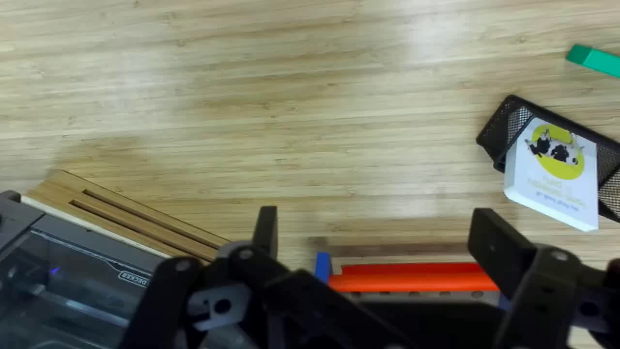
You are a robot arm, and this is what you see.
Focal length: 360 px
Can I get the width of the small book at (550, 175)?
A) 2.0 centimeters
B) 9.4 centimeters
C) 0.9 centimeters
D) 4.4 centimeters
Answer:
B) 9.4 centimeters
